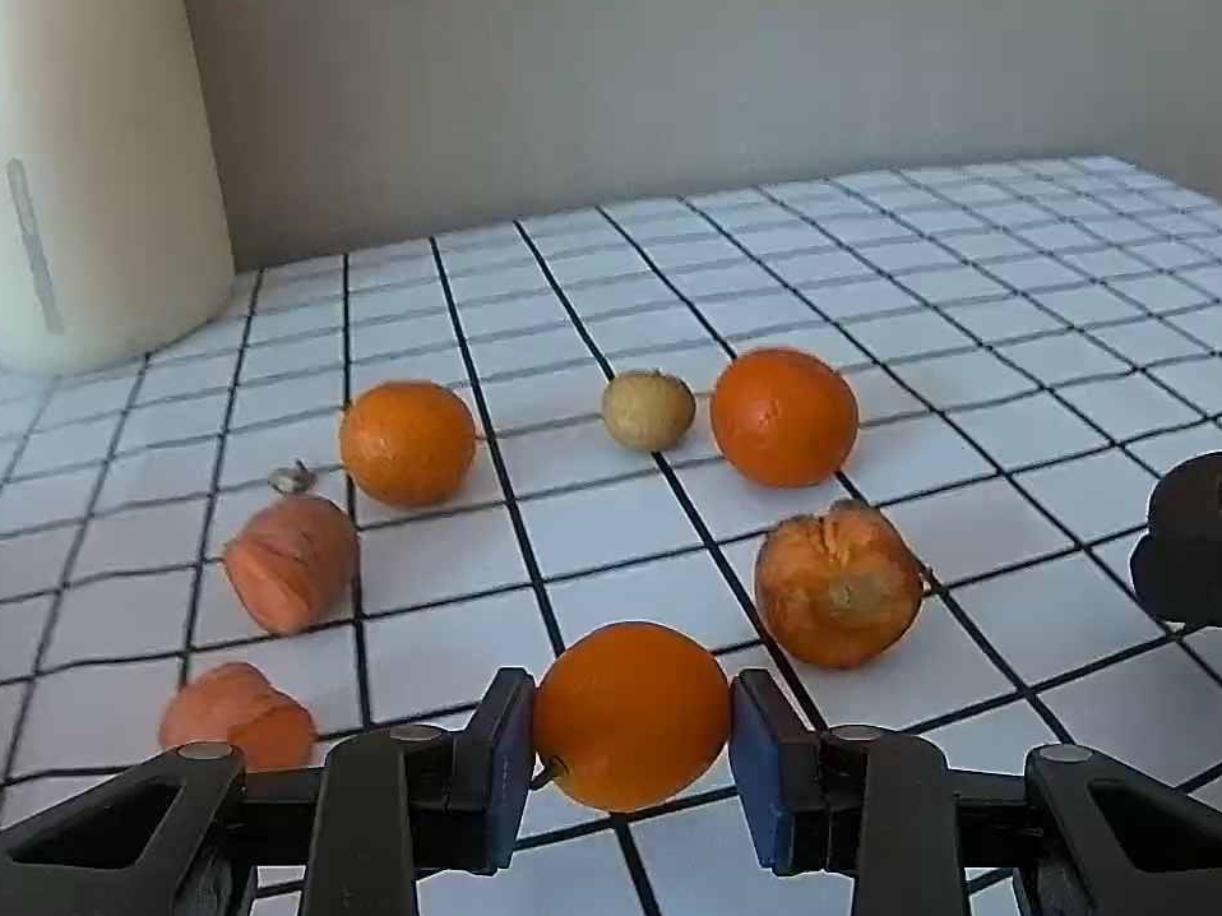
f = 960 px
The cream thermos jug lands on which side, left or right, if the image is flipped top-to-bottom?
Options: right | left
left
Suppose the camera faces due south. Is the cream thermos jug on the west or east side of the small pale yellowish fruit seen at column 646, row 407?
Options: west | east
east
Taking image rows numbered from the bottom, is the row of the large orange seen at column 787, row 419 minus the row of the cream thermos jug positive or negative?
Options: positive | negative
negative
